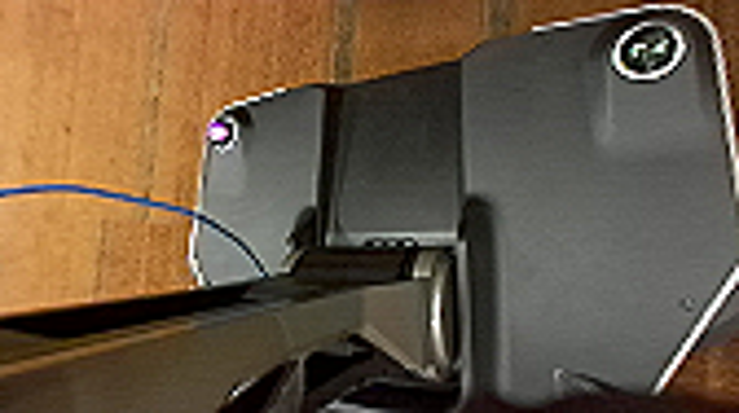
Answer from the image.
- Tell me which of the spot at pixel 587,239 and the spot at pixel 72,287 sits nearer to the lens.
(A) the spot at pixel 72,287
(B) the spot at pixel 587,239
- (B)
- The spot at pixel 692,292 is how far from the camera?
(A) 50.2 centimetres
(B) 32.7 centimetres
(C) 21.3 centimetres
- (B)
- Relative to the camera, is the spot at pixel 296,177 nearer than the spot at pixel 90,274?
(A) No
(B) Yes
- (B)
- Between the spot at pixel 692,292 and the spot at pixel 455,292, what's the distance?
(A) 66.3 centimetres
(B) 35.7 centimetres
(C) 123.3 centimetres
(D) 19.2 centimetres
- (D)
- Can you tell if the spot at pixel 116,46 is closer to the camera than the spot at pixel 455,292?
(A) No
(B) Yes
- (A)
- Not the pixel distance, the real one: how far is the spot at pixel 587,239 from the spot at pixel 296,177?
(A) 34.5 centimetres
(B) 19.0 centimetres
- (A)
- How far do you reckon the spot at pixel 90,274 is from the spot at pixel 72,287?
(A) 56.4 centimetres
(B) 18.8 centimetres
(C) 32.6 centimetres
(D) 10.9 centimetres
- (D)
